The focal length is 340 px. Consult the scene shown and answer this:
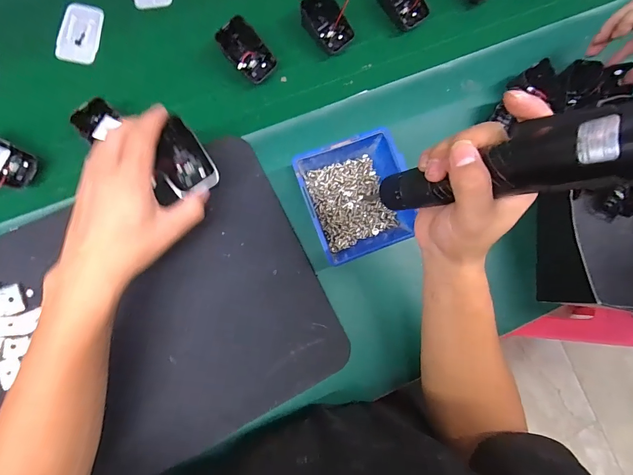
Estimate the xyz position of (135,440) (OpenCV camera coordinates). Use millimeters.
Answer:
(-187, 210, 354)

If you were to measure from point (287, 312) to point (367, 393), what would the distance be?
13.2 centimetres

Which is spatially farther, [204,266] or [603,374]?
[603,374]

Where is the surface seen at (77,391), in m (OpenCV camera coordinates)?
(-0.188, 0.121, 0.269)

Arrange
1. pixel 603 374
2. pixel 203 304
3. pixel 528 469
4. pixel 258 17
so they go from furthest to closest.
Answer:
pixel 603 374, pixel 258 17, pixel 203 304, pixel 528 469

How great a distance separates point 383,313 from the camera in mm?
409

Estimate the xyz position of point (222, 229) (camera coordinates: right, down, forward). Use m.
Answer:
(-0.108, -0.010, 0.391)

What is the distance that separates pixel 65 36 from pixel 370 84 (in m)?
0.37

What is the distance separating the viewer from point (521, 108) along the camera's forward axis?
0.21 meters

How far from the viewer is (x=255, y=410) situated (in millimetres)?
373

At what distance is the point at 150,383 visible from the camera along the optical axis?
366mm

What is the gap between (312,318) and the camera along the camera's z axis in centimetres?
39.4

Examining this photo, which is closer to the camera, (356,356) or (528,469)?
(528,469)

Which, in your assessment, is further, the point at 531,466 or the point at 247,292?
the point at 247,292

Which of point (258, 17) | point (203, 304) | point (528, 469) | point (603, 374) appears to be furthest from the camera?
point (603, 374)

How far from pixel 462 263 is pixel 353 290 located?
0.534 feet

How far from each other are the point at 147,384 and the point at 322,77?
41.2cm

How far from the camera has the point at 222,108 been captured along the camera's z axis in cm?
41.6

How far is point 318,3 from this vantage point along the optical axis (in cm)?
40.8

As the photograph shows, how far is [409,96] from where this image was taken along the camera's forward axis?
441mm

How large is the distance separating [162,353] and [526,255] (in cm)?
45.1

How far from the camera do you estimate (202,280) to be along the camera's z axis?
1.257ft

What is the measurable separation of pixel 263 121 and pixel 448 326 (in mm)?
308
